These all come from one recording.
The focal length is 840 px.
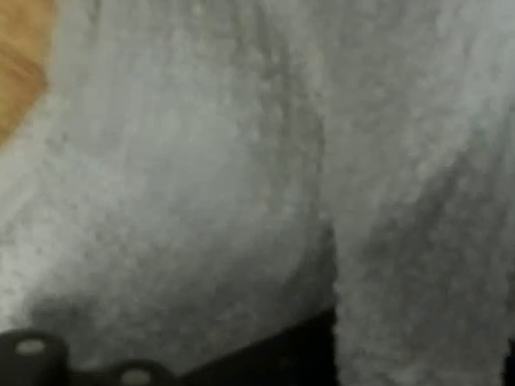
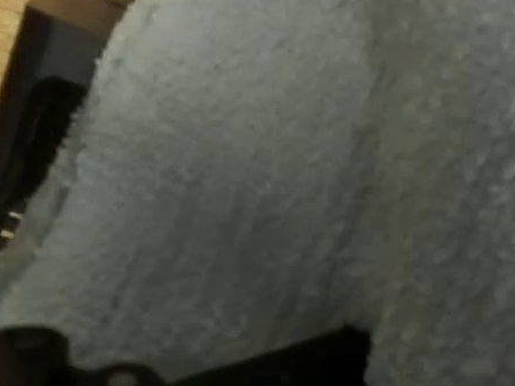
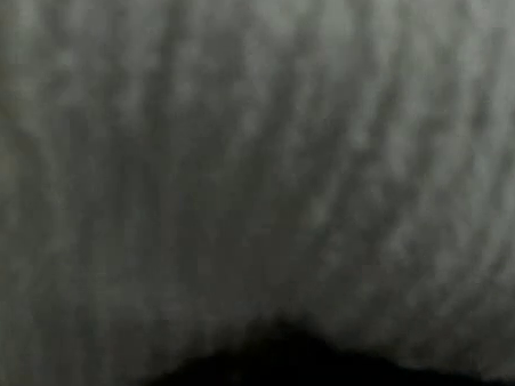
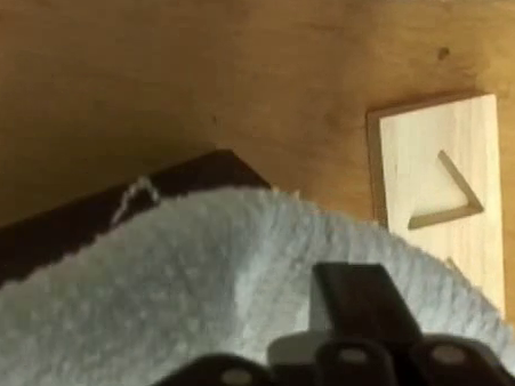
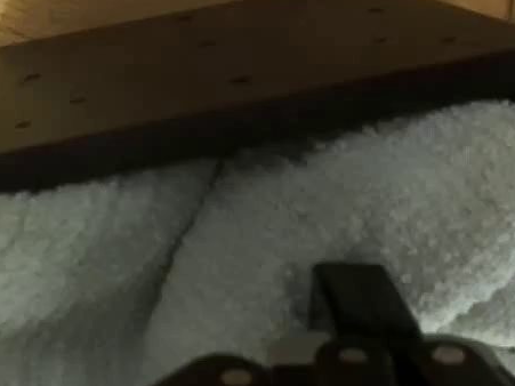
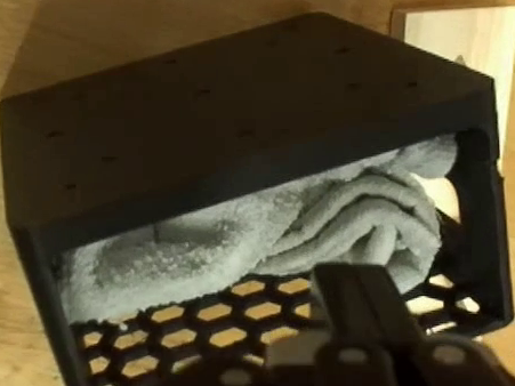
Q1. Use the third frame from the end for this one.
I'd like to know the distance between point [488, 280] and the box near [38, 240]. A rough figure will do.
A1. 199 mm

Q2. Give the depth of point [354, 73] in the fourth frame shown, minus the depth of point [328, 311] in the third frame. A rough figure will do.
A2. 237 mm

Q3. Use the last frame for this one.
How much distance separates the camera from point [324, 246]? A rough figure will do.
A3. 262 mm

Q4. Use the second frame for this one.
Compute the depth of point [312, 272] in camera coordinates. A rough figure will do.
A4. 145 mm

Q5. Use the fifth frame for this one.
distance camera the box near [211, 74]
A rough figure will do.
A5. 202 mm

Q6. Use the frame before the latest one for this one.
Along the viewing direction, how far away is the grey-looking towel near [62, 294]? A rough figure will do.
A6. 164 mm

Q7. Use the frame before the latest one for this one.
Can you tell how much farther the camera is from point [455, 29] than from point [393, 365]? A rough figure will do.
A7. 71 mm

